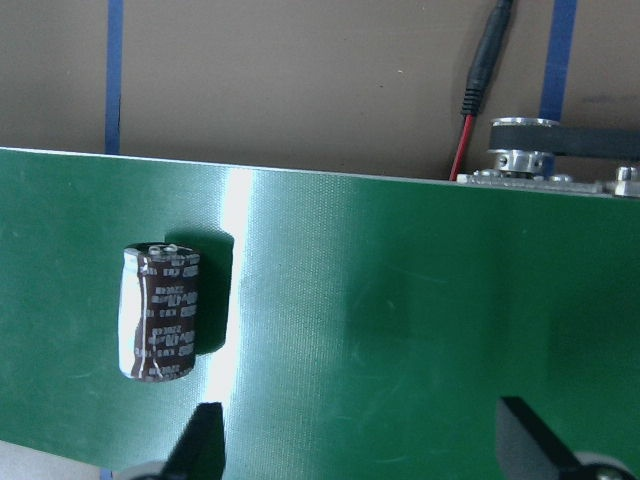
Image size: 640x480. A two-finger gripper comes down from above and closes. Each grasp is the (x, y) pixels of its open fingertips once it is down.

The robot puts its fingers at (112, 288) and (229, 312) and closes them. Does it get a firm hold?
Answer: Yes

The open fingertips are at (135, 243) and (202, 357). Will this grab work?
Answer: No

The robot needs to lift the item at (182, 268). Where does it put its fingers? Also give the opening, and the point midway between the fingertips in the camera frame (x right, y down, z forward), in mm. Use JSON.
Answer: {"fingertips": [[93, 289], [249, 341]], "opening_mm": 78, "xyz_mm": [-69, 34, 201]}

